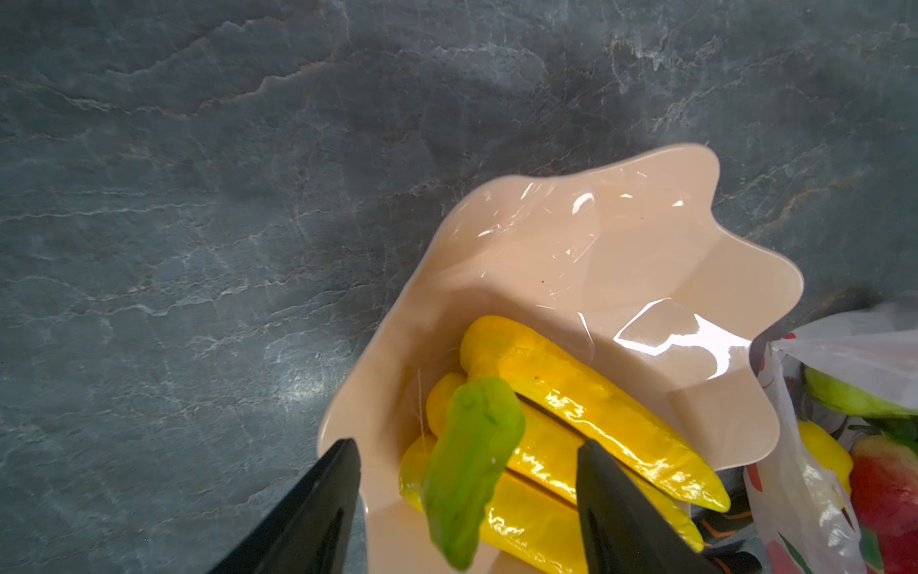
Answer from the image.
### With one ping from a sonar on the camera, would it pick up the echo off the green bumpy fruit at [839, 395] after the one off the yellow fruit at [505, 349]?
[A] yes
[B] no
A

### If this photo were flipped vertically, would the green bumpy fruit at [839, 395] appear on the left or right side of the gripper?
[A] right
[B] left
A

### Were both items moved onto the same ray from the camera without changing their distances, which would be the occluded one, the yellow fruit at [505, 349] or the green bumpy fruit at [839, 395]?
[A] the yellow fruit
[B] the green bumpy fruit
B

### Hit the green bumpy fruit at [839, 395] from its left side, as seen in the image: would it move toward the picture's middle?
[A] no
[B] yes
A

